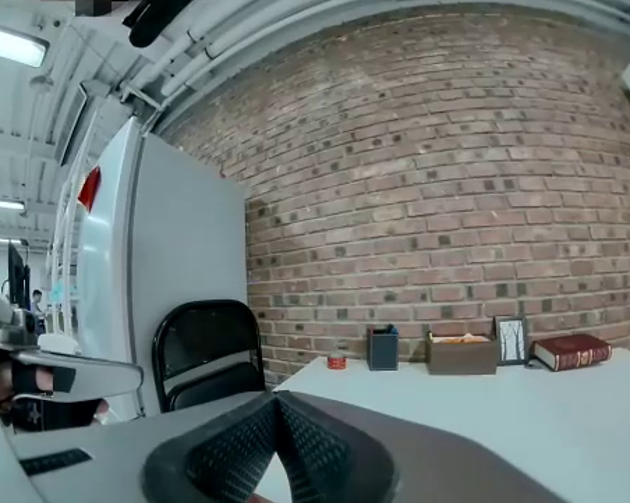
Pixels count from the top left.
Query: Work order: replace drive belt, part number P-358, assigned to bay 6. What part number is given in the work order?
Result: P-358
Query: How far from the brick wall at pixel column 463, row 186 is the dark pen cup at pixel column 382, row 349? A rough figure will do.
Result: approx. 62 centimeters
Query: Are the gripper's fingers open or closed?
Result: The fingers look closed or nearly closed, with their tips together.
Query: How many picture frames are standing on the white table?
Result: There is one picture frame on the table.
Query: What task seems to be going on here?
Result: The gripper seems to be facing a white table with small items on it, perhaps about to pick one up, but the exact task isn't clear.
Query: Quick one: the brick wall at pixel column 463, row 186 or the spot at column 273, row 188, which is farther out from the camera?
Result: the spot at column 273, row 188
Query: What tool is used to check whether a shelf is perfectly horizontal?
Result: A spirit level
